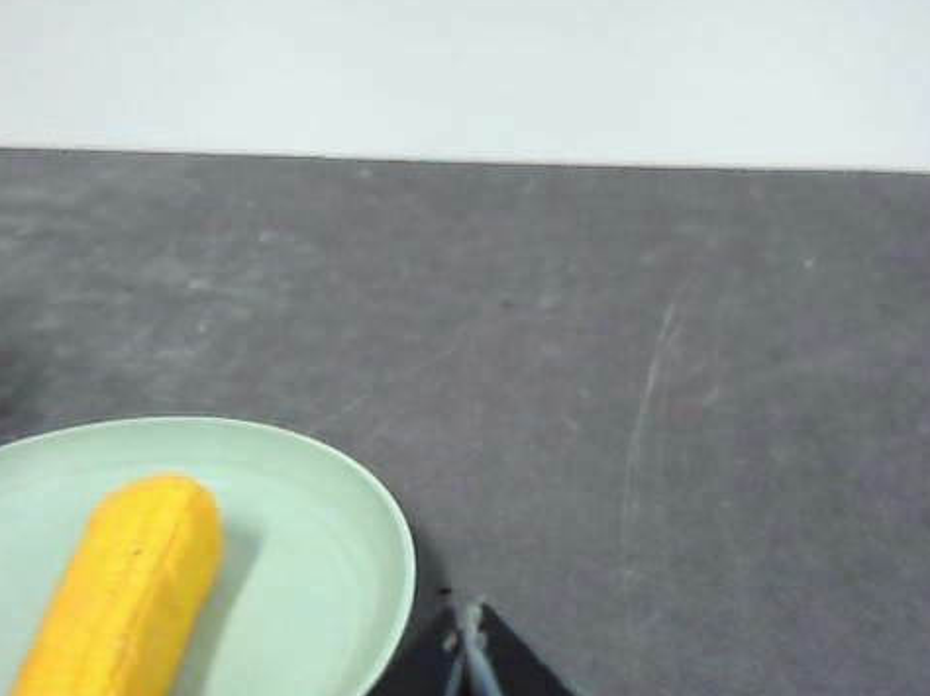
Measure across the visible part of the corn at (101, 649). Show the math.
True size ≈ 3.9 cm
Edge pixels: (41, 625), (172, 679)
Size in the image = √((172 - 41)² + (679 - 625)²) = 142 px
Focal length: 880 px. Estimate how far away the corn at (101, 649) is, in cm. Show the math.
Distance from the camera = focal length · true size / size in the image = 880 · 3.9 / 142 = 24.2 cm
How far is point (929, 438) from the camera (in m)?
0.392
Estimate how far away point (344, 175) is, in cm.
72.4
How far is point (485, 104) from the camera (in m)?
0.730
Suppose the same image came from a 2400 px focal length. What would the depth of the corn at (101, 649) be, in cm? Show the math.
Distance from the camera = focal length · true size / size in the image = 2400 · 3.9 / 142 = 65.9 cm
